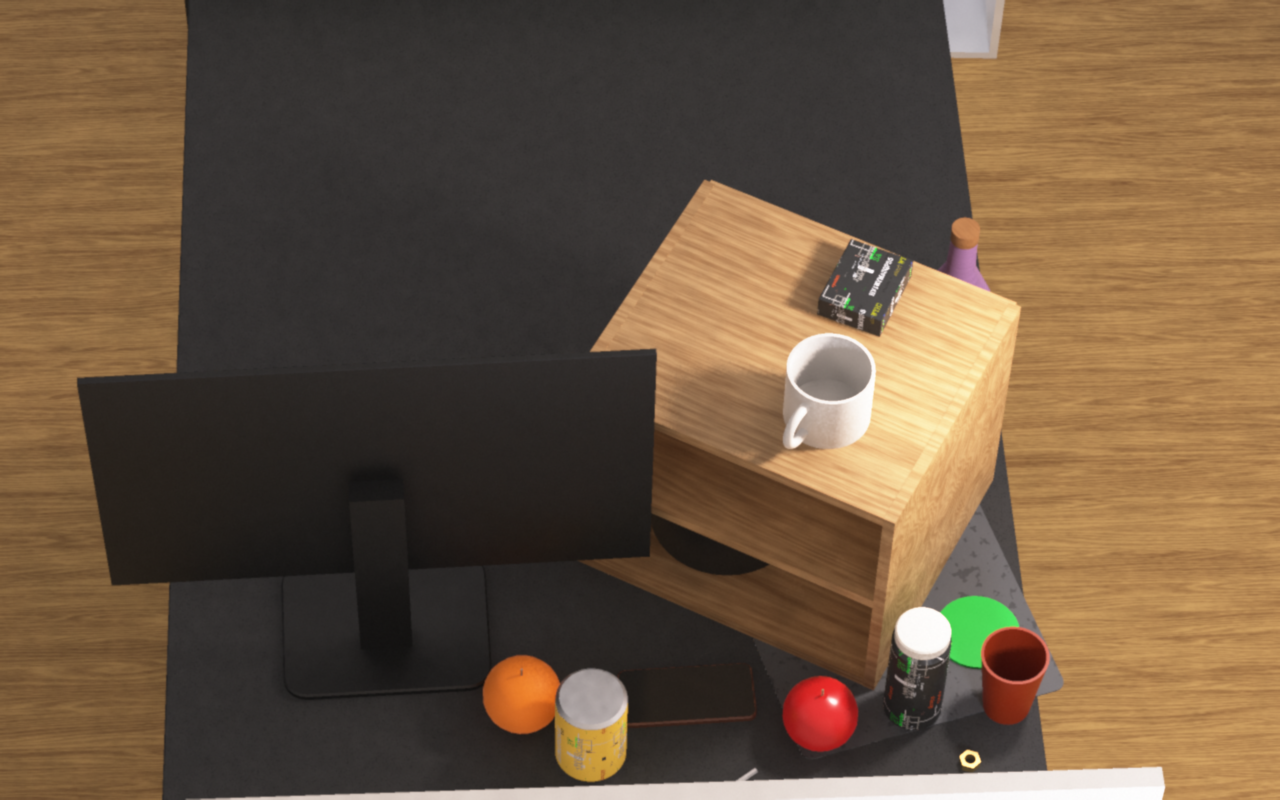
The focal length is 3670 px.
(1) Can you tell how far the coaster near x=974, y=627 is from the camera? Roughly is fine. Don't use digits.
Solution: three hundred ninety-three centimetres
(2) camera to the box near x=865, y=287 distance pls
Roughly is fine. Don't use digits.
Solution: three hundred seventy-eight centimetres
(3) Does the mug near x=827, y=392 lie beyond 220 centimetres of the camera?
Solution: yep
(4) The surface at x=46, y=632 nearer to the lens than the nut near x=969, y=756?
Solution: nope
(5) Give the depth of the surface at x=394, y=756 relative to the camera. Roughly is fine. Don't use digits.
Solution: three hundred eighty-three centimetres
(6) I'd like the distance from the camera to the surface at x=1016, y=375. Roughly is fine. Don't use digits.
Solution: five hundred twenty-five centimetres
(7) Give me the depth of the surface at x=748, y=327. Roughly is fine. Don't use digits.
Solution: three hundred seventy-eight centimetres
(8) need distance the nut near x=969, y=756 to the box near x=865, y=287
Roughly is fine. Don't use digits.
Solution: fifty centimetres
